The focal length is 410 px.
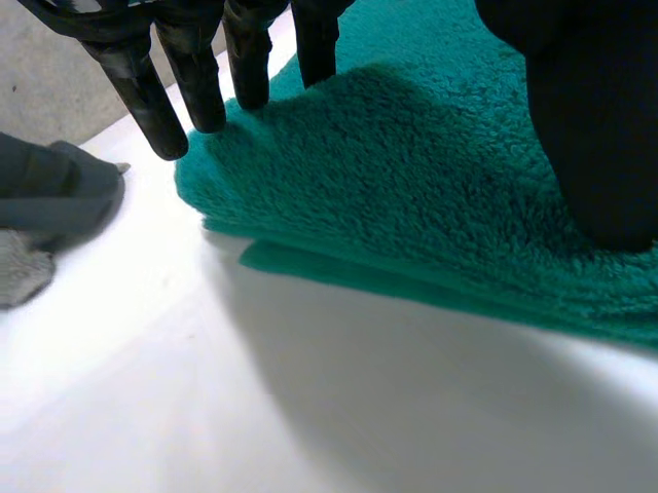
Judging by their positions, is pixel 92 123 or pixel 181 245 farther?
pixel 92 123

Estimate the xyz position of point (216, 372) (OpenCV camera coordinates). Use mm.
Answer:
(-47, 50, 165)

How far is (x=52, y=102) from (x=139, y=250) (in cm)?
47.0

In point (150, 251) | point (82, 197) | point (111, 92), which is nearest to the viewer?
point (150, 251)

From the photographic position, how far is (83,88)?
577 millimetres

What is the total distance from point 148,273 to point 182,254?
2.2 cm

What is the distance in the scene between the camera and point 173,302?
7.96 inches

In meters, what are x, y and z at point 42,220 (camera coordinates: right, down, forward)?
(-0.193, -0.020, 0.268)

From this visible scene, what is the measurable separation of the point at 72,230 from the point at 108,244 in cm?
3.4

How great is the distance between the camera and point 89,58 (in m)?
0.567

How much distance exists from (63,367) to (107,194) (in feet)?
0.485

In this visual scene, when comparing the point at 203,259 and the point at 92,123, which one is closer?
the point at 203,259

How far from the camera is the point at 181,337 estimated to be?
0.185 metres

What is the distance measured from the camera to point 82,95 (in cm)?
57.9

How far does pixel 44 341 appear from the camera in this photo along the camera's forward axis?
22.0cm

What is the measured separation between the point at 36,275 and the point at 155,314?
0.117 meters

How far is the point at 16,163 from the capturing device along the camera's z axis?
26.6 cm

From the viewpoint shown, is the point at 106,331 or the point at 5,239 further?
the point at 5,239

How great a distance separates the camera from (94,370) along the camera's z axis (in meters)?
0.189

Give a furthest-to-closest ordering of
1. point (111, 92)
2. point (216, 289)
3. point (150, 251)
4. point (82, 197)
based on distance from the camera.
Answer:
point (111, 92) → point (82, 197) → point (150, 251) → point (216, 289)

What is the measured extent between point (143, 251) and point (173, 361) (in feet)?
0.314

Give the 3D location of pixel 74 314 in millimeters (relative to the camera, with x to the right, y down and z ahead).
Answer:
(-144, 37, 226)

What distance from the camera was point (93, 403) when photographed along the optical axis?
17.6cm
